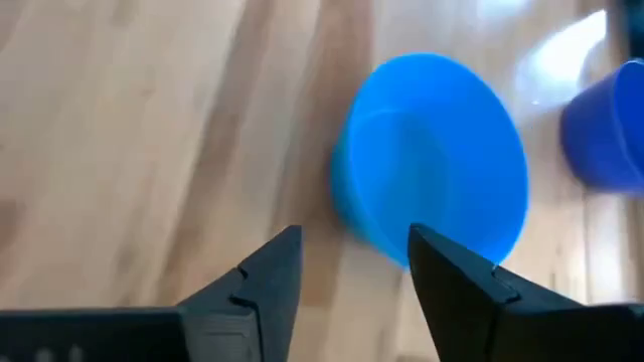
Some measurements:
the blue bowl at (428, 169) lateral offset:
right by 5.2cm
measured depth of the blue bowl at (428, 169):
20.5cm
